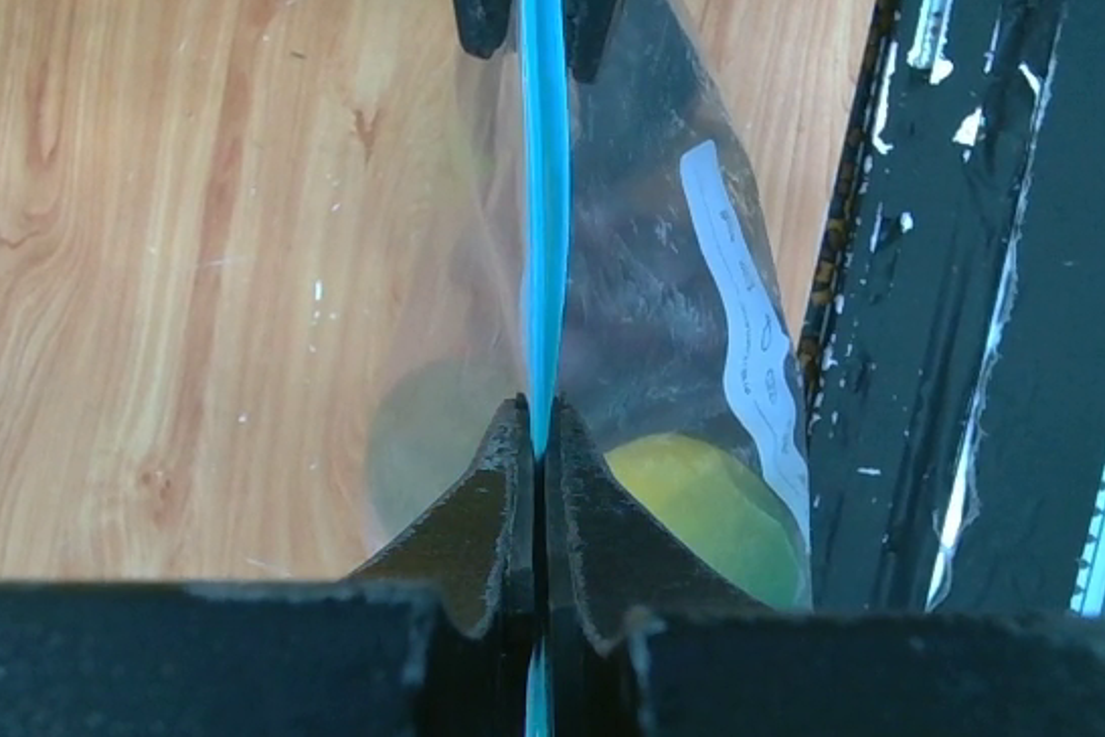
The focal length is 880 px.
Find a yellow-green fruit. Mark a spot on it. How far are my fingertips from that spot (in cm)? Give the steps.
Where the fingertips would meet: pixel (542, 415), depth: about 14.9 cm
Yellow-green fruit: pixel (681, 474), depth: about 21.1 cm
Ahead = object depth - fingertip depth = 21.1 - 14.9 = 6.2 cm
Right of the fingertips: about 3.3 cm
Down from the fingertips: about 2.2 cm
Total distance = sqrt(ahead^2 + right^2 + down^2) = sqrt(6.2^2 + 3.3^2 + 2.2^2) = 7.4 cm
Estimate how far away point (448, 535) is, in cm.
8.9
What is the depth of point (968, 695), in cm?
3.1
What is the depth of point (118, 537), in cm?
41.7
